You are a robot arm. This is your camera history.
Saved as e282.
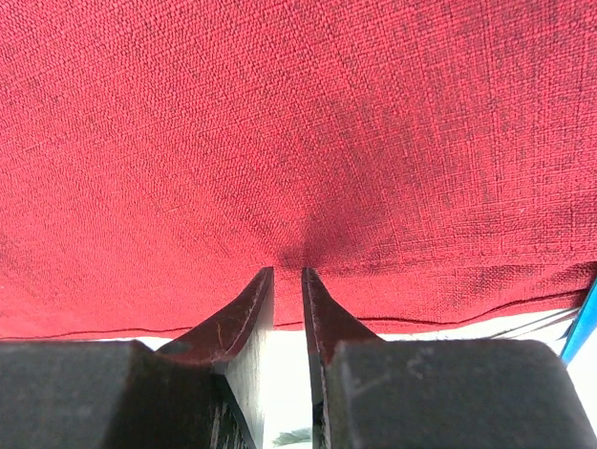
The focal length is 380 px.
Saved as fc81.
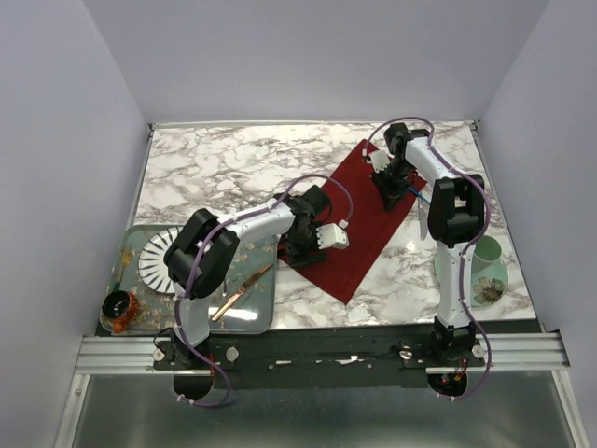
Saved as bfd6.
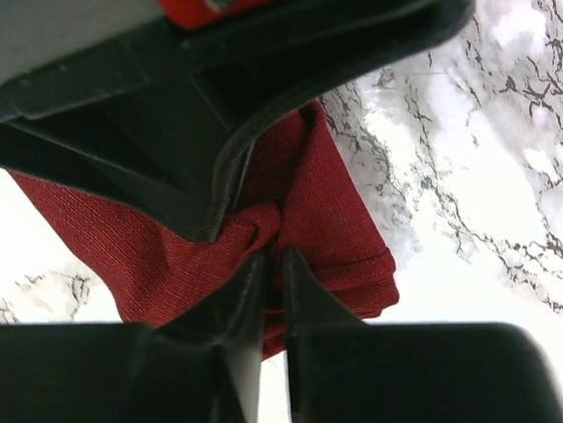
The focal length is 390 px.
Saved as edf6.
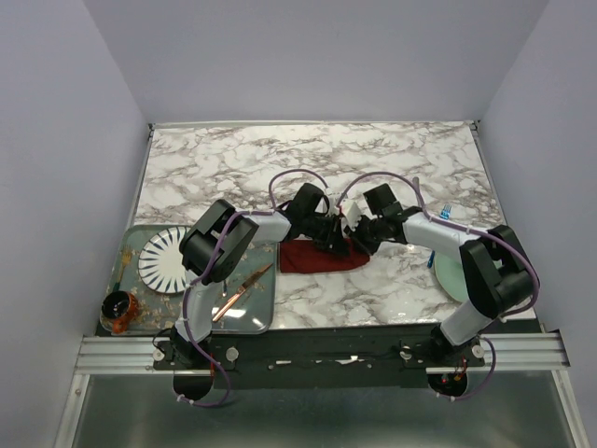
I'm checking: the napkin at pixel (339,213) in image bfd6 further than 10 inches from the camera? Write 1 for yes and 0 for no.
0
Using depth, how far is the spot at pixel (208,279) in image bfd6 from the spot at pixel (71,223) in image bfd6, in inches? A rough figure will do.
2 inches
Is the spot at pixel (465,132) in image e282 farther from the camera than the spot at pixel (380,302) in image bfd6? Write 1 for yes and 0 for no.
0
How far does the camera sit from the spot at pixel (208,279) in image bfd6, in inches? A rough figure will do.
6 inches
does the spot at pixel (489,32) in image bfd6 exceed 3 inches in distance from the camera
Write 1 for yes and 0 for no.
1
